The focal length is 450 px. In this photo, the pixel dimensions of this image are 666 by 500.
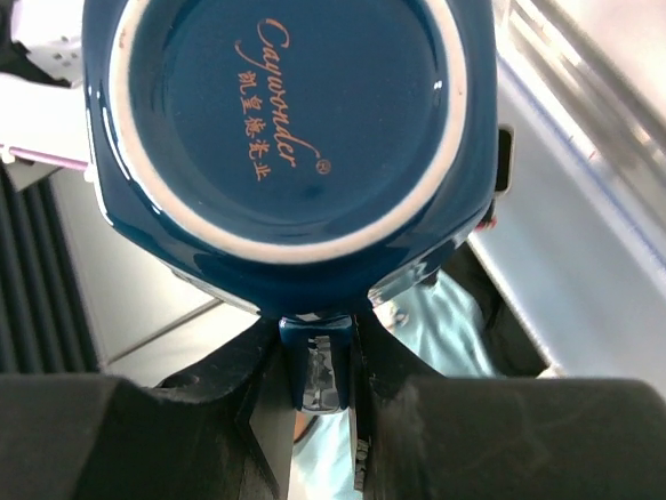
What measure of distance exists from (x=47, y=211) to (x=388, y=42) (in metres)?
3.52

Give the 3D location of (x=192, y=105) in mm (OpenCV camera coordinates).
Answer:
(-25, -26, 79)

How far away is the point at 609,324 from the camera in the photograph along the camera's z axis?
1.339ft

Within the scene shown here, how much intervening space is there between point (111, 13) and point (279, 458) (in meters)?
0.09

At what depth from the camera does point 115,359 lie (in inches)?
110.39

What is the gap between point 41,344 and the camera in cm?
255.5

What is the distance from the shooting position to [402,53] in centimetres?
7.8

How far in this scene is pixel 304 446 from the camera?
104.0cm

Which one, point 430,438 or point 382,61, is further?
point 382,61

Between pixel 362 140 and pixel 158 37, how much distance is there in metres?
0.04

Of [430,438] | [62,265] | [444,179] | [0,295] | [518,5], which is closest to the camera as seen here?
[430,438]

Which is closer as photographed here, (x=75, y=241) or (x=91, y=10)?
(x=91, y=10)

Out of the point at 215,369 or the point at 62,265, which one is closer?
the point at 215,369

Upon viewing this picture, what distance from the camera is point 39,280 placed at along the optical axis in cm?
265.2

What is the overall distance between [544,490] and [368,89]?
6.7cm

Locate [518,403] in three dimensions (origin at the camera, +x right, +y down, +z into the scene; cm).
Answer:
(1.3, 1.1, 3.2)

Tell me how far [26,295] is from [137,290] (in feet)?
1.94

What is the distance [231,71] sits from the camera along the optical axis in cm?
7.9

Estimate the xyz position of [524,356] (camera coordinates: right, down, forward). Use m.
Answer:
(0.374, 0.208, 0.867)

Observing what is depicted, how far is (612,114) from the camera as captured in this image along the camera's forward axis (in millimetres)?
239

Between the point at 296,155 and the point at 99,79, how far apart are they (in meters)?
0.04

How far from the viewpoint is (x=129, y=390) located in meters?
0.04

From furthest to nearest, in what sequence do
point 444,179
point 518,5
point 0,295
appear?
point 0,295 > point 518,5 > point 444,179
